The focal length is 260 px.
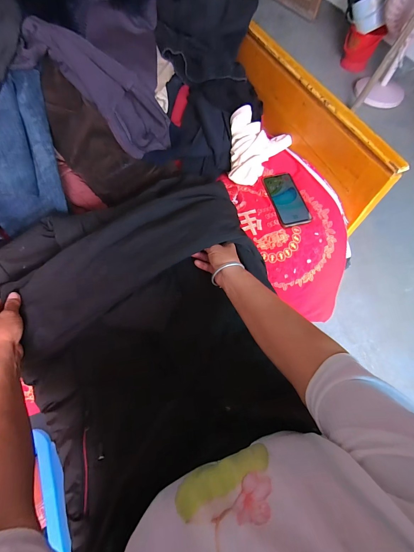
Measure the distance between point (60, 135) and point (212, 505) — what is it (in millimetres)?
761

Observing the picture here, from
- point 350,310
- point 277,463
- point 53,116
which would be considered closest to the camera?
point 277,463

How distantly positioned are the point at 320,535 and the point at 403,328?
1.214m

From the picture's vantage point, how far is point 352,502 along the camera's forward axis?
0.195m

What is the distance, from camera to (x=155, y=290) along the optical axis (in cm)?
49.5

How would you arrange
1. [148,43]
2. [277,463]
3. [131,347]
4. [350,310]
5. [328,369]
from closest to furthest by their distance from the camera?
[277,463]
[328,369]
[131,347]
[148,43]
[350,310]

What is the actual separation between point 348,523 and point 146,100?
0.810m

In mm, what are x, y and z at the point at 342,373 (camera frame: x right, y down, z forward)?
(162, 117, 312)

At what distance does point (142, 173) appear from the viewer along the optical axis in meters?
0.681

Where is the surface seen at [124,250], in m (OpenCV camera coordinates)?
(-0.154, -0.048, 0.484)

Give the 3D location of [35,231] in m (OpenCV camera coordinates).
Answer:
(-0.353, -0.092, 0.536)

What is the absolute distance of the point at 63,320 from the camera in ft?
1.439

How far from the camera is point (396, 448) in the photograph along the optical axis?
20.8cm

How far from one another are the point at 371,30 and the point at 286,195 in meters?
1.879

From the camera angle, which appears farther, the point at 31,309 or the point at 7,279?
the point at 7,279

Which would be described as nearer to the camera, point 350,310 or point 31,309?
point 31,309

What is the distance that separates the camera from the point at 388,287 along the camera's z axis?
116.0 cm

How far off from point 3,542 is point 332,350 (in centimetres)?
39.2

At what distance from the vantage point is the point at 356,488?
20.2cm

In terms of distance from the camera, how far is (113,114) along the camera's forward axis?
0.614m

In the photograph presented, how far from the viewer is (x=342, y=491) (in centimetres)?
20.5

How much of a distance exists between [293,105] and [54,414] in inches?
33.85

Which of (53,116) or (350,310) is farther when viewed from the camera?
(350,310)
